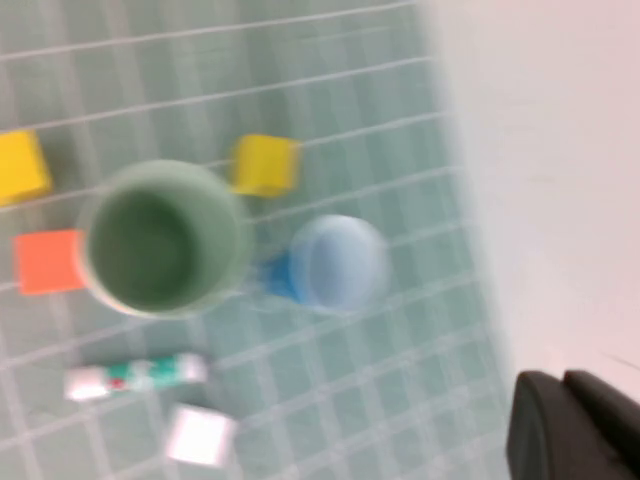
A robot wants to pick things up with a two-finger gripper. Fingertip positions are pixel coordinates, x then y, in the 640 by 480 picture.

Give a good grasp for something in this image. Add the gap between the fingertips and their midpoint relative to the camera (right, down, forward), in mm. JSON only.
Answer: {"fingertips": [[83, 208], [180, 299]], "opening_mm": 90, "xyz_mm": [-124, 5, 420]}

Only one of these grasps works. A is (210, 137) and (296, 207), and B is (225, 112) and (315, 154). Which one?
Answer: A

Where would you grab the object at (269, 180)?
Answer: [[220, 167], [292, 175]]

